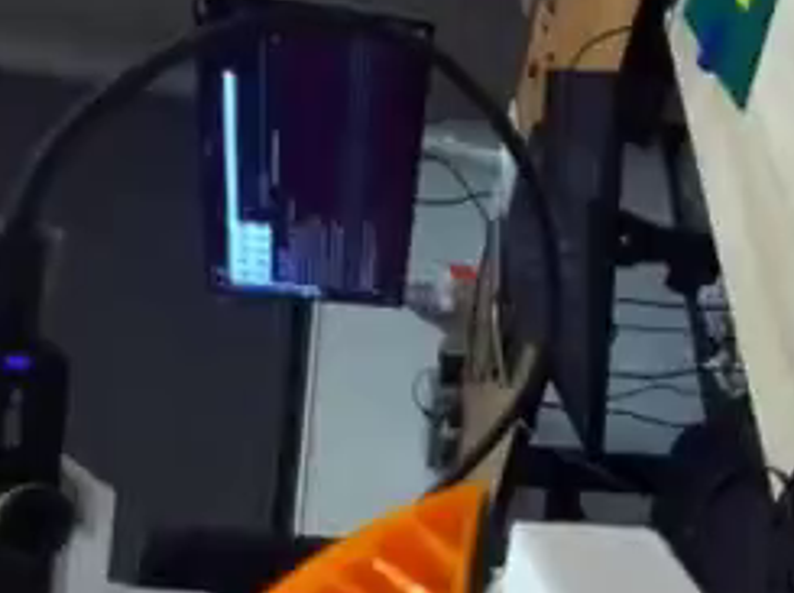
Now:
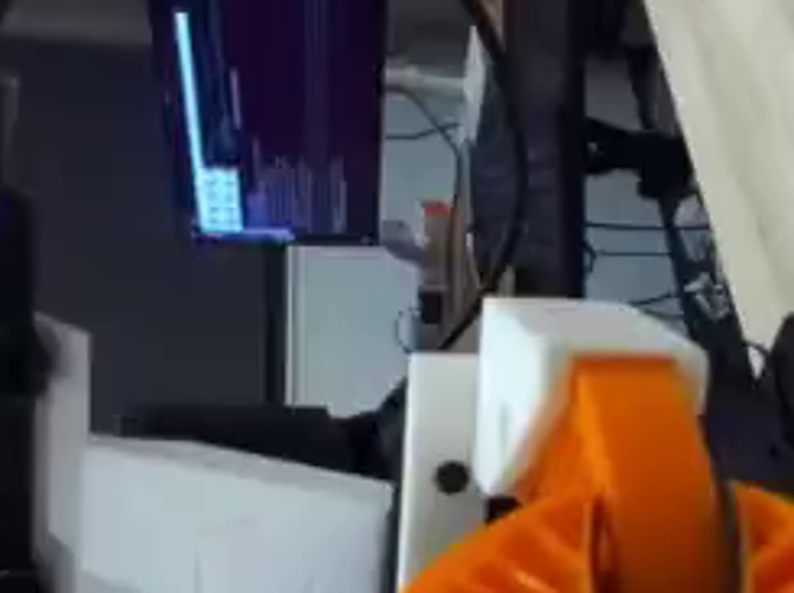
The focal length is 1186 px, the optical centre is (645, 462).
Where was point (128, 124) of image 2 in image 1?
[166, 173]
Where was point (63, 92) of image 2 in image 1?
[106, 138]
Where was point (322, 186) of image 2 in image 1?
[353, 245]
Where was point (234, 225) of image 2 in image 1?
[264, 278]
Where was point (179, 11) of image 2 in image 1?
[228, 71]
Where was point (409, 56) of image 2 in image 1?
[448, 125]
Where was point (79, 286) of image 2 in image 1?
[105, 329]
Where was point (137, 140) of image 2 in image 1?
[175, 189]
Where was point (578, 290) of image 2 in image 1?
[602, 383]
